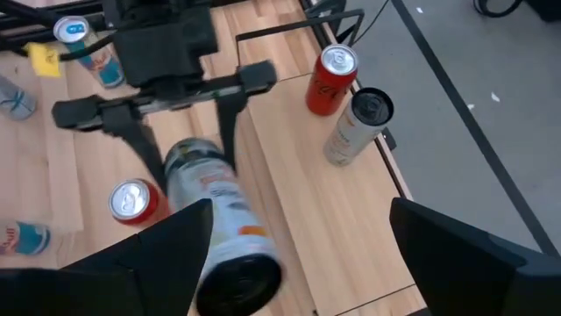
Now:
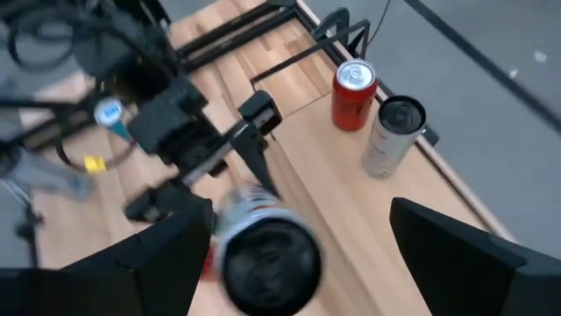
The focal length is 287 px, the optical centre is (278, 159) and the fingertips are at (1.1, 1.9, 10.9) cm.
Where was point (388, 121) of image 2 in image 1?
[359, 110]
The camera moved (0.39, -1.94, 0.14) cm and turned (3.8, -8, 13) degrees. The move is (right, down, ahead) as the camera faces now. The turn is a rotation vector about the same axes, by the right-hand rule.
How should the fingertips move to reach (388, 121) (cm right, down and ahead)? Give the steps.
Same point in image 1: (359, 110)
Lens distortion: small
Corrected for the turn = (359, 110) rotated by (-3.8, 8, -13) degrees = (391, 105)
Disparity in y = 105 − 121 = -16 px
Pixels from centre = 105 − 159 = -54 px
Depth = (focal length × move down − pixels from centre × move ahead) ÷ disparity = (287 × (-1.94) − (-54) × 0.14) ÷ (-16) = (-556.78 − (-7.56)) ÷ (-16) = -549.22 ÷ (-16) = 34.3 cm
Right of the camera ≈ 13.3 cm
Down from the camera ≈ -4.5 cm
From the fingertips = (right, down, depth) − fingertips = (13.3, -4.5, 34.3) − (1.1, 1.9, 10.9) = (12.2, -6.4, 23.4) cm
If I closed now, would that point be between the fingertips? no
